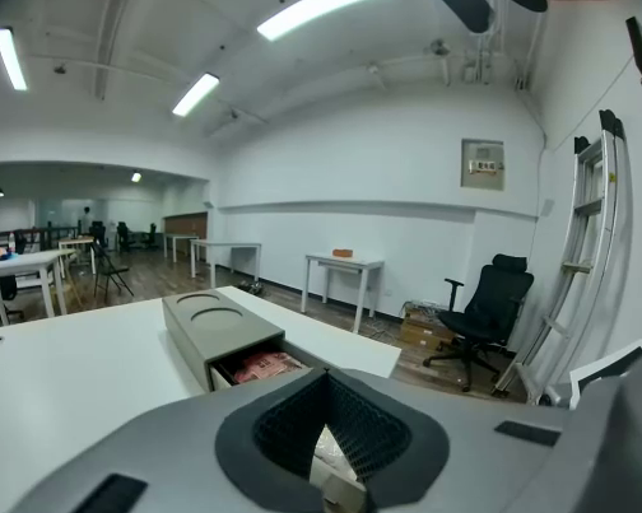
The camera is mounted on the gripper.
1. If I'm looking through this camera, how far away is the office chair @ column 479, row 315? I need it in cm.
138 cm
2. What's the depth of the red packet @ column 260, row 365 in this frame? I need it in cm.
21 cm
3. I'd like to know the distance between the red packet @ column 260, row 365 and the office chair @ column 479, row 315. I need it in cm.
194 cm
